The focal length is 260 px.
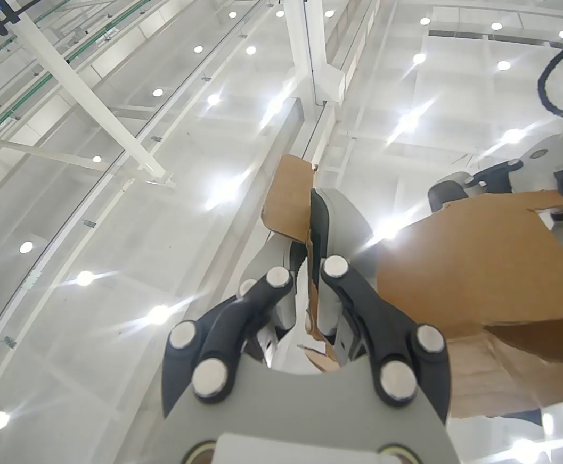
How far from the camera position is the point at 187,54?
4736 mm

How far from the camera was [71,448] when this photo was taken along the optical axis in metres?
2.989

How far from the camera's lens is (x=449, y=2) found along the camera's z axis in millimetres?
4028

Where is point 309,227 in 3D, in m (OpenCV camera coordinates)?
(0.013, -0.002, 0.109)

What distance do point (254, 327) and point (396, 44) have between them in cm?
583.5

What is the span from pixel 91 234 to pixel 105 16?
3.769 metres

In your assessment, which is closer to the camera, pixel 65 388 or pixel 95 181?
pixel 65 388

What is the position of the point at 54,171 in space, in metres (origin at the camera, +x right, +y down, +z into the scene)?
(-3.676, -0.970, 4.095)

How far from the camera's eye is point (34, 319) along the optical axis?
3.357m

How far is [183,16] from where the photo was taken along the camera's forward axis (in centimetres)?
480.5

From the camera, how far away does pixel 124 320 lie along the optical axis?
136.27 inches

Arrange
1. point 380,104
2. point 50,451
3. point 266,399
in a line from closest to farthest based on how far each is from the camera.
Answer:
point 266,399
point 50,451
point 380,104

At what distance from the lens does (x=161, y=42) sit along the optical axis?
4.695 meters

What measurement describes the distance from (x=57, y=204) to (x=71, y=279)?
1259mm

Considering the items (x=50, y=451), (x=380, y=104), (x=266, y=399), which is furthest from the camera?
(x=380, y=104)

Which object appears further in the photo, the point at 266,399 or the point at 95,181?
the point at 95,181

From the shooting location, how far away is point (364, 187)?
3815 millimetres

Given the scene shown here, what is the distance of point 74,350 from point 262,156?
3.588 m

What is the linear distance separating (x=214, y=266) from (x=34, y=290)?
7.734ft

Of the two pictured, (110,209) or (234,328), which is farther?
(110,209)

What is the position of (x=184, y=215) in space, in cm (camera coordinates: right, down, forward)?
(-139.3, -24.1, 385.1)

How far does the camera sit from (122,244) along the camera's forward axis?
3.784m

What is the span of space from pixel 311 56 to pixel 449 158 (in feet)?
8.666
